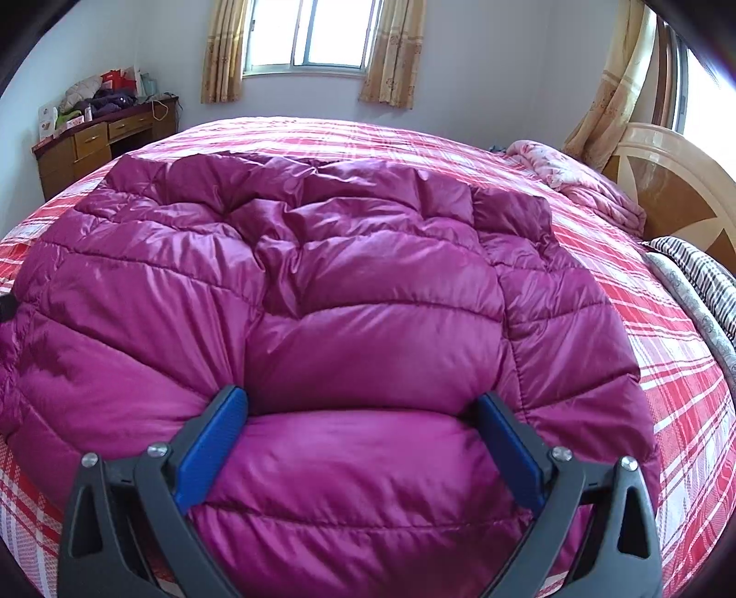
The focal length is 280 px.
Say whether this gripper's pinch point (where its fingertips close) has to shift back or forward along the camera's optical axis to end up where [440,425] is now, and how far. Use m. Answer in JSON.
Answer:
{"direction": "back", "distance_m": 0.031}

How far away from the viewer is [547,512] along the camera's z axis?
0.134 ft

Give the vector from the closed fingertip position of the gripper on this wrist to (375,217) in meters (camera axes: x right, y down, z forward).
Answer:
(0.008, -0.092, 0.026)

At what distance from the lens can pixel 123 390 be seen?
8.4cm

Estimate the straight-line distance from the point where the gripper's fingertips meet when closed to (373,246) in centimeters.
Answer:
6.9

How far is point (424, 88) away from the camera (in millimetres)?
1502

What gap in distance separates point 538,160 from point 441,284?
3.509 ft

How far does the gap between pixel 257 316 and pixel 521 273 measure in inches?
5.75

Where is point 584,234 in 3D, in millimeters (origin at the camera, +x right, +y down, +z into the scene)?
(451, -160, 413)

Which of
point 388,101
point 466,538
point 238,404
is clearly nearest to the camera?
point 466,538

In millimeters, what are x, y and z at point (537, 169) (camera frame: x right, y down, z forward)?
(658, -536, 787)

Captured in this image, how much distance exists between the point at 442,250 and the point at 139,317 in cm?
14.9

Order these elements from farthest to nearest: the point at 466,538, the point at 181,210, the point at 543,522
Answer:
the point at 181,210
the point at 466,538
the point at 543,522

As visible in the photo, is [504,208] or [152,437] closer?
[152,437]

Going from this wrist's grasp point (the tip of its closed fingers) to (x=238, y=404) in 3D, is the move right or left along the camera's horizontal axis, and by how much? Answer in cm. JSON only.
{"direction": "left", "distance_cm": 4.8}

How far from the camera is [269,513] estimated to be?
7.1 cm

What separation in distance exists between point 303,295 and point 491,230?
14.3 centimetres

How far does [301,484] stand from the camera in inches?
3.05

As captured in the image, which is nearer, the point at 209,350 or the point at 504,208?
the point at 209,350

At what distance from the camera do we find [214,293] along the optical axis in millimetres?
117

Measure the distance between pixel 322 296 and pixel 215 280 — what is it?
2.09 inches

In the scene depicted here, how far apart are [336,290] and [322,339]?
2.4cm

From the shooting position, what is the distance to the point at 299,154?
44.3 cm

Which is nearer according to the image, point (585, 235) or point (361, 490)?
point (361, 490)

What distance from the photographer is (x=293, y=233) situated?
0.151m

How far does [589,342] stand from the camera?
11.0cm

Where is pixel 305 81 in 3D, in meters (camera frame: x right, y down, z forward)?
(-0.399, -1.722, 1.522)
